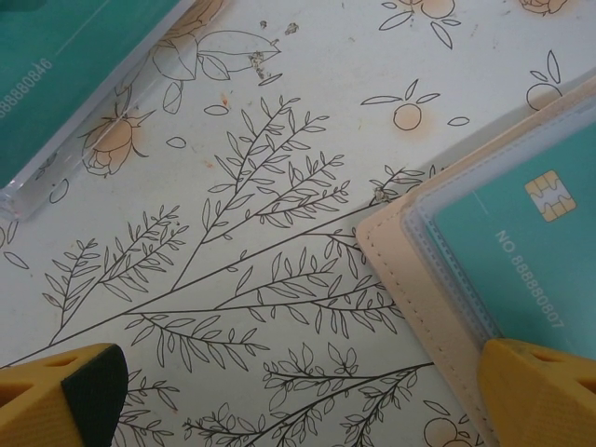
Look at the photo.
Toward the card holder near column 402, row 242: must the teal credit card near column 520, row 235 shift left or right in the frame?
Left

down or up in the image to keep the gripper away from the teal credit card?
Down

